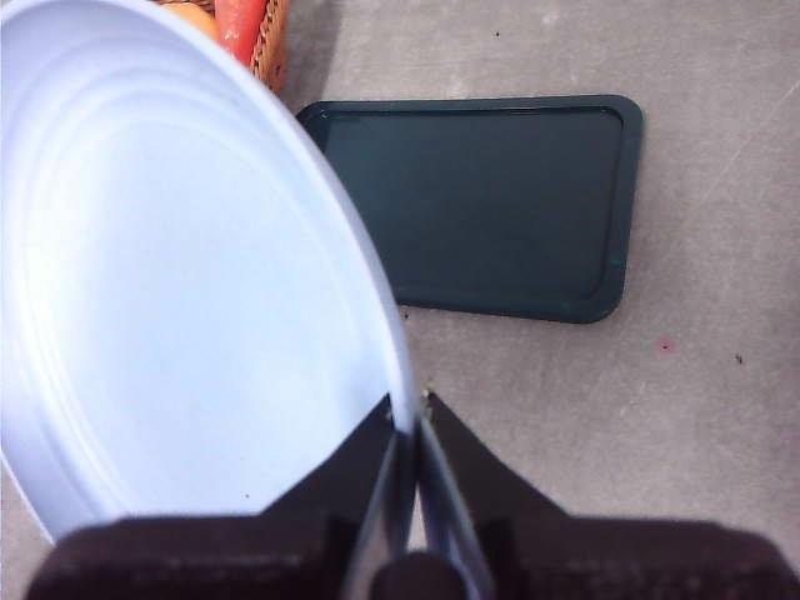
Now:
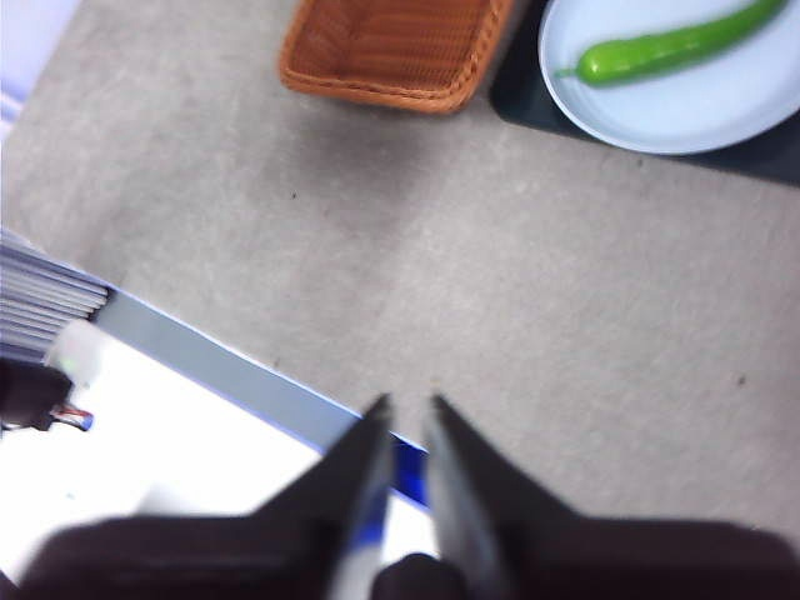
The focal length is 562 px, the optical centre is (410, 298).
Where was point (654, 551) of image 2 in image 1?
on the gripper
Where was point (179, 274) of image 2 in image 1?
out of view
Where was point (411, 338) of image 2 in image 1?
hidden
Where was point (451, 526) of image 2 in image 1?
on the gripper
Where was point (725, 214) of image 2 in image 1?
[497, 359]
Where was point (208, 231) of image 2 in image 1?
out of view
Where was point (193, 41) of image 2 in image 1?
out of view
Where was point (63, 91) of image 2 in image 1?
out of view
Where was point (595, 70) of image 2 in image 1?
hidden
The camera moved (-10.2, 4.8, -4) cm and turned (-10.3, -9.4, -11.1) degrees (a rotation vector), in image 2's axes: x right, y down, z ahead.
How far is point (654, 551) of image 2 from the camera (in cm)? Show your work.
In image 1: it moves with the camera, so can't triangulate
Estimated depth ≈ 5.4 cm
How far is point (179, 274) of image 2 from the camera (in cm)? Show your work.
In image 1: out of view, so can't triangulate
Estimated depth ≈ 55.0 cm
